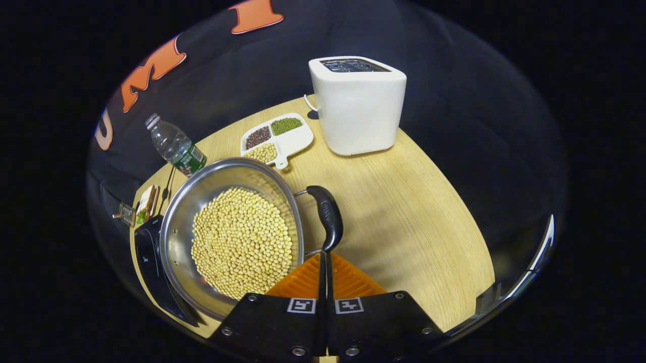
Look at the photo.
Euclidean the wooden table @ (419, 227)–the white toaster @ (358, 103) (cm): 19.0
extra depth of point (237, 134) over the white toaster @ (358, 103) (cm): 21.3
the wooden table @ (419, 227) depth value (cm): 17.7
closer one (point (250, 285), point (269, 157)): point (250, 285)
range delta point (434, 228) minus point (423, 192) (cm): -3.1
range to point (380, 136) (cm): 21.6
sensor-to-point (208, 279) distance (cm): 16.5
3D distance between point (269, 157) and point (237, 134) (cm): 20.7
